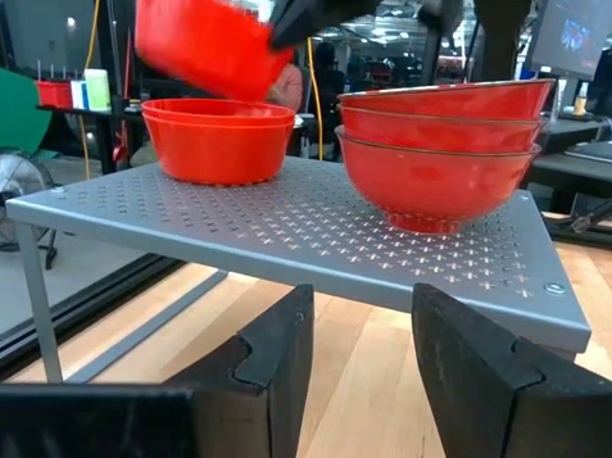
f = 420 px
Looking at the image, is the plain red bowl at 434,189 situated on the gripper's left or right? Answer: Right.
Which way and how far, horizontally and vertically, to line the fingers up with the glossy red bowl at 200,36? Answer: Left: 10.1 cm, then up: 8.4 cm.
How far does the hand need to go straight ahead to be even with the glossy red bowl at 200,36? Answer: About 22.4 cm.
